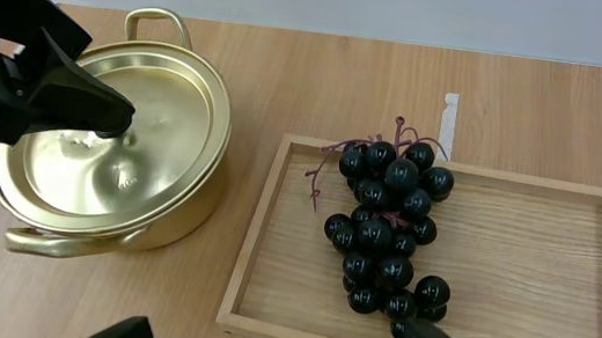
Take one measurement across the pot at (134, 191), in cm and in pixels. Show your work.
True size ≈ 17.7 cm
Edge pixels: (16, 251), (216, 72)
Size in the image = √((216 − 16)² + (251 − 72)²) = 268 px
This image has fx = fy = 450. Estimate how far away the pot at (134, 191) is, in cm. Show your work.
Distance = focal length × true size ÷ size in the image = 450 × 17.7 ÷ 268 = 29.7 cm
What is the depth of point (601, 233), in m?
0.323
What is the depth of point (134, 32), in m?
0.359
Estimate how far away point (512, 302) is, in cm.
30.4
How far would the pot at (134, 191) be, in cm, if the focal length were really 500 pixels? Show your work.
Distance = focal length × true size ÷ size in the image = 500 × 17.7 ÷ 268 = 33.0 cm
